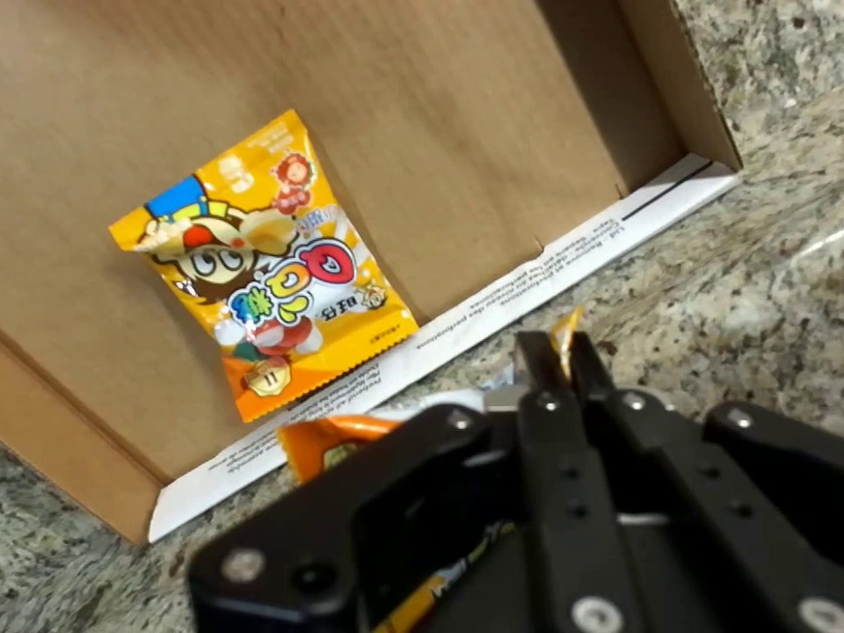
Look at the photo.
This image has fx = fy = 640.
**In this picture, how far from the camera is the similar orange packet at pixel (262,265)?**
288 millimetres.

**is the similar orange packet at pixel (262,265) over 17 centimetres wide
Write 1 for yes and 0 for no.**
0

